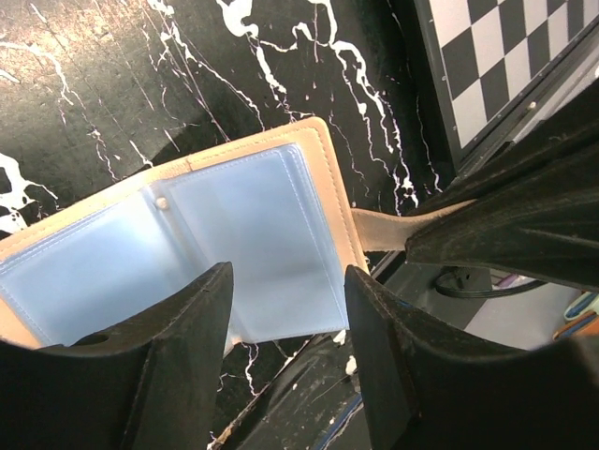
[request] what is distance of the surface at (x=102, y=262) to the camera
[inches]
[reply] Looks like 6.0 in.
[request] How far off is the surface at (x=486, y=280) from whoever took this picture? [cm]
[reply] Estimated at 36.4 cm.
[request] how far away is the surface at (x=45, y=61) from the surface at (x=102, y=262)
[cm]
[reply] They're about 7.8 cm apart.
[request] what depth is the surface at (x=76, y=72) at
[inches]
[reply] Its depth is about 5.4 in.
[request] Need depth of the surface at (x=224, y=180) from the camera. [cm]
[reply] 14.8 cm or so.
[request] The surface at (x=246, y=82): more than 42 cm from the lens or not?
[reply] No.
